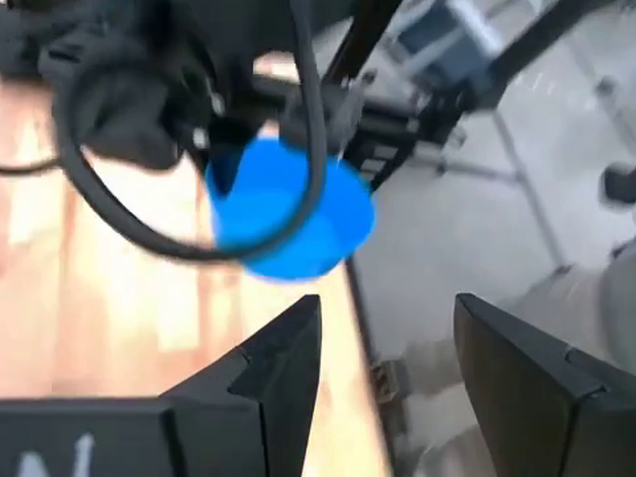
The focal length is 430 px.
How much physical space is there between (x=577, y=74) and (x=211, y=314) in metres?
4.178

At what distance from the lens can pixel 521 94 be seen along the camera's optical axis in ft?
9.629

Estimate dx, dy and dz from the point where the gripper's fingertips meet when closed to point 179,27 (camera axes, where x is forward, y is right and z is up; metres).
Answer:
(0.093, -0.082, 0.117)

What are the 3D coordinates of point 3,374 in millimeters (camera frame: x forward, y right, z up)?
(403, -281, -122)

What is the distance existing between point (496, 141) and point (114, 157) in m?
2.650

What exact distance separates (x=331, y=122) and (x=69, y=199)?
0.400 metres

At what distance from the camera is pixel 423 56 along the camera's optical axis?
1597 mm

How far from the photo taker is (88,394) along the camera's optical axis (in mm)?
420

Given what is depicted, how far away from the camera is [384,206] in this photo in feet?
6.090

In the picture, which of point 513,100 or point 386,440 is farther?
point 513,100

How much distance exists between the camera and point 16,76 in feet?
1.769

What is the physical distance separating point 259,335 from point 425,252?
181.2cm

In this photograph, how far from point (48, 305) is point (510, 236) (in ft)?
6.925

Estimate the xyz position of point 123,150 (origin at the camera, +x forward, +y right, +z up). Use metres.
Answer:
(0.198, -0.086, 0.039)

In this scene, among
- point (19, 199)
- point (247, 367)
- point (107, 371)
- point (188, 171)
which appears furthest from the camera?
point (188, 171)

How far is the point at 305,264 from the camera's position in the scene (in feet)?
1.053

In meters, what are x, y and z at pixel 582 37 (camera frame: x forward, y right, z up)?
(4.037, 2.622, 1.994)

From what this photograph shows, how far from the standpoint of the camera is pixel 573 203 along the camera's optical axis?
2549 millimetres

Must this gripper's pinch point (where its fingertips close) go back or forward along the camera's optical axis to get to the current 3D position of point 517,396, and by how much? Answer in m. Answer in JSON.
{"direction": "back", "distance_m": 0.037}

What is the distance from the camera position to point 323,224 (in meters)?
0.340

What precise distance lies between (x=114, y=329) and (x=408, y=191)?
166.6 centimetres

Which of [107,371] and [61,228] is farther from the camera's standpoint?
[61,228]

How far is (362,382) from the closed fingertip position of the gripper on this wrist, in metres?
0.461

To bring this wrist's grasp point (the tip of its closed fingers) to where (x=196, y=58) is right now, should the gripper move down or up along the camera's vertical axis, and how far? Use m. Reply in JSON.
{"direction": "up", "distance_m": 0.103}

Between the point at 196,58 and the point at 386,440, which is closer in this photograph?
the point at 196,58

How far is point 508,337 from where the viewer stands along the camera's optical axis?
3.04 inches

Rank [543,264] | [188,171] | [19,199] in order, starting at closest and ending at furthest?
[19,199], [188,171], [543,264]
